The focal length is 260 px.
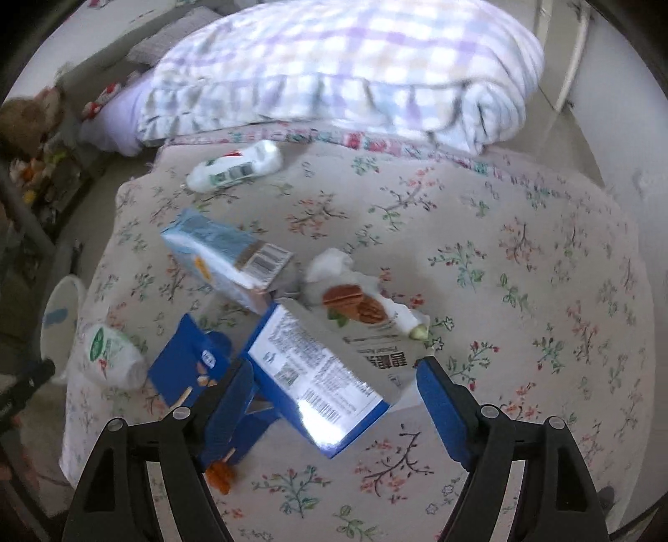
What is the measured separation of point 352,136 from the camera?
25.6cm

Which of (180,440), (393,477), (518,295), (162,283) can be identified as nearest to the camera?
(180,440)

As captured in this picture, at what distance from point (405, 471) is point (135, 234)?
1.238 ft

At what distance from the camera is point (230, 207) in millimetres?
242

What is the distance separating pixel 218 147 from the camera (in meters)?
0.28

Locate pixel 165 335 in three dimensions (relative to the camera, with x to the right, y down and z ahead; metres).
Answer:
(-0.155, 0.038, 0.196)

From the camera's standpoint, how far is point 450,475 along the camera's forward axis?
13.4cm

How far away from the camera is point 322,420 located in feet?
0.44

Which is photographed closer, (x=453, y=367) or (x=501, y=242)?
(x=453, y=367)

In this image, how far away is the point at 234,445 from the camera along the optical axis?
147mm

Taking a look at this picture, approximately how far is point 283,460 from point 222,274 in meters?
0.14

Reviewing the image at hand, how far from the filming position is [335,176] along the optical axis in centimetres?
24.1

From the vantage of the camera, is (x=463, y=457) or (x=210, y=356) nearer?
(x=463, y=457)

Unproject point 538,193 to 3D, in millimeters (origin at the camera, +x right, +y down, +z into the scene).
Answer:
(234, -116, 213)

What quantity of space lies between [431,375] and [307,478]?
12.4 centimetres

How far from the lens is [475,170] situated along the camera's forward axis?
230mm

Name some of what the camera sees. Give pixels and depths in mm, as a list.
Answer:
- blue-and-white carton (317, 375): 137 mm

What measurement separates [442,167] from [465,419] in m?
0.24
